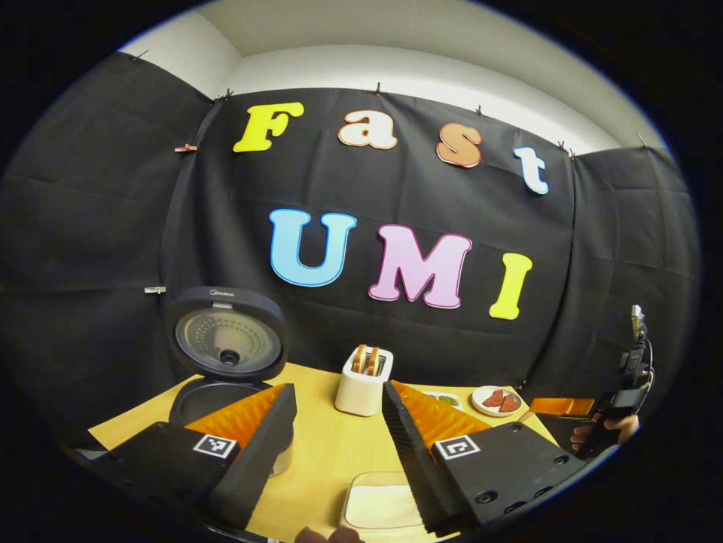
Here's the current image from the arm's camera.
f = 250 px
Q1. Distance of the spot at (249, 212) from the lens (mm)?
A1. Roughly 884 mm

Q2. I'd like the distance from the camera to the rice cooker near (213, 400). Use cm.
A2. Roughly 37.1 cm

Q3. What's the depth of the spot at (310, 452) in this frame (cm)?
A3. Roughly 39.0 cm

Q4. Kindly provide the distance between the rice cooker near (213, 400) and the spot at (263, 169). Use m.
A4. Roughly 0.937 m

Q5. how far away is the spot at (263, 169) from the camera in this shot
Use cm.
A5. Roughly 87.2 cm

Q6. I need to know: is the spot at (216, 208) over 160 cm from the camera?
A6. No

